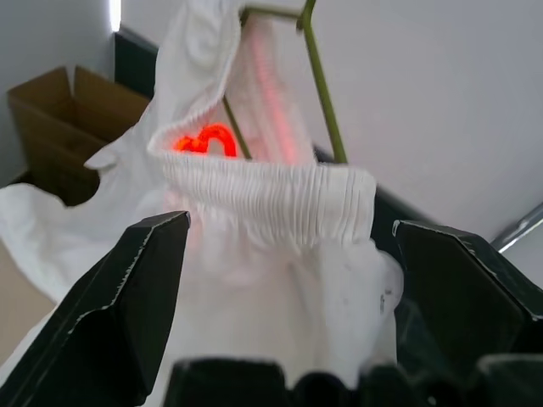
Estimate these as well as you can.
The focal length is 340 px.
Question: distance camera the spot at pixel (503, 267)
a) 0.07 m
b) 0.13 m
Answer: a) 0.07 m

Question: how far away is the spot at pixel (110, 286) from the camera in this shot
a) 0.06 m
b) 0.04 m
Answer: a) 0.06 m

Question: Give me the range from the camera to the spot at pixel (361, 189).
a) 0.06 m
b) 0.12 m
Answer: b) 0.12 m

Question: Given the spot at pixel (125, 275) and the spot at pixel (322, 203), return the one farther from the camera.
a) the spot at pixel (125, 275)
b) the spot at pixel (322, 203)
Answer: b) the spot at pixel (322, 203)

Question: Pick the farther one: the spot at pixel (417, 253) or the spot at pixel (350, 226).
a) the spot at pixel (350, 226)
b) the spot at pixel (417, 253)
Answer: a) the spot at pixel (350, 226)

Question: Find the distance between the spot at pixel (110, 286) and the spot at pixel (322, 203).
a) 0.03 m
b) 0.02 m
c) 0.05 m
d) 0.08 m
Answer: d) 0.08 m

